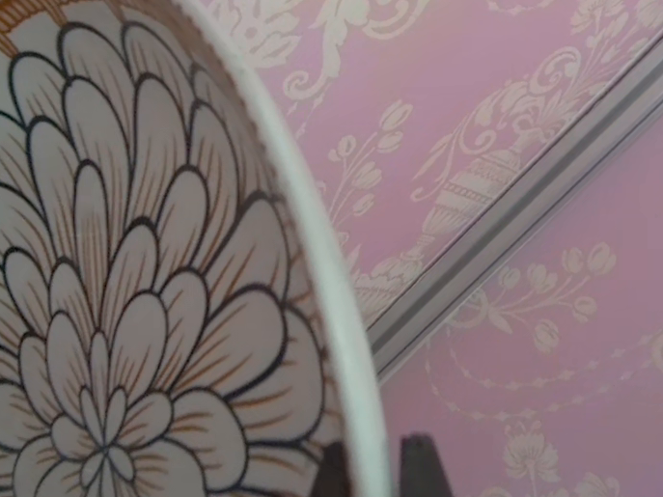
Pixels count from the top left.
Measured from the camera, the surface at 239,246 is 13.6 cm away.
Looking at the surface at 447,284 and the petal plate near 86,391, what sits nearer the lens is the petal plate near 86,391.
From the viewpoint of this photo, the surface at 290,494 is 12.9 cm away.
